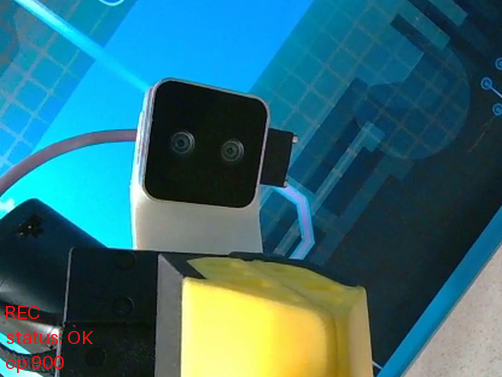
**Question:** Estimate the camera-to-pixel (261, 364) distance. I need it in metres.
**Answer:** Roughly 0.094 m.

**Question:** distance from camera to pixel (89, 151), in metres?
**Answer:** The depth is 0.688 m.

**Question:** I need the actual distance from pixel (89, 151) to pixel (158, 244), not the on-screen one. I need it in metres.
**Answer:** It comes to 0.550 m.

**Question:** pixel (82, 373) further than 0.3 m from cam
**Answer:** Nope.

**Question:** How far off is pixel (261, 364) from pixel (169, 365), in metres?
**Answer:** About 0.033 m.

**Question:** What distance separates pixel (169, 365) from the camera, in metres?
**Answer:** 0.118 m from the camera.

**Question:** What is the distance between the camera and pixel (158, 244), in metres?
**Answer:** Estimated at 0.177 m.

